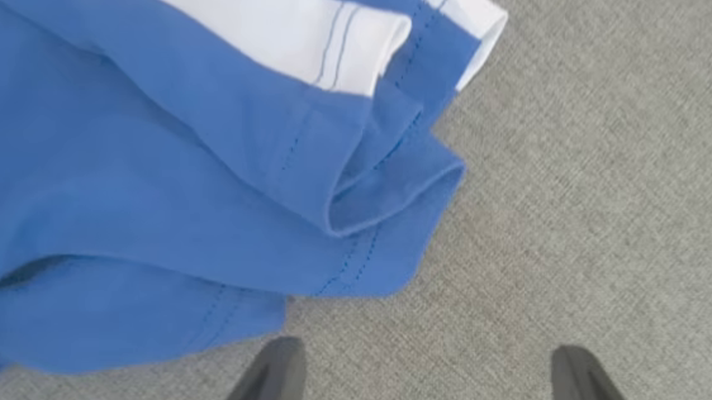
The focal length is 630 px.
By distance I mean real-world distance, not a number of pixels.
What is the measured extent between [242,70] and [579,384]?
11.0 centimetres

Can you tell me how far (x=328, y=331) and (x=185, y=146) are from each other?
0.064m

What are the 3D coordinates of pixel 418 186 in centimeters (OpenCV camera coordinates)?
(1.7, -0.3, 17.0)

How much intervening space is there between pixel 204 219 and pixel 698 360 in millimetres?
155

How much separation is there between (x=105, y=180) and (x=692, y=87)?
7.06 inches

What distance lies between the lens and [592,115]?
0.199 meters

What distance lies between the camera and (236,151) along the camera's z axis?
0.513 ft

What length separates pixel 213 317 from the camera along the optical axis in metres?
0.163

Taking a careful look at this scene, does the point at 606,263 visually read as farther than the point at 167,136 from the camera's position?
Yes

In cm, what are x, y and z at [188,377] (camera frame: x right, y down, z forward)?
(-4.8, 5.1, 17.7)

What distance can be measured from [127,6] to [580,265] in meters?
0.143

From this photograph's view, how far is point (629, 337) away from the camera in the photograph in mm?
186

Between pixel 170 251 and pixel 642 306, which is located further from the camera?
pixel 642 306

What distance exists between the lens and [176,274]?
0.526 feet

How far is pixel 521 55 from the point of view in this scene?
0.659 feet

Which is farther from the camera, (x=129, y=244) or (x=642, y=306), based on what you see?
(x=642, y=306)

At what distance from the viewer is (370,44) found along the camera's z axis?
163 mm

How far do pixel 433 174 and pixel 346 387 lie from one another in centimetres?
6.6

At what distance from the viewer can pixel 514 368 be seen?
0.182 metres

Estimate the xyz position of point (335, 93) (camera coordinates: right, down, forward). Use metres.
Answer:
(-0.005, -0.025, 0.160)

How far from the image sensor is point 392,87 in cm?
17.5
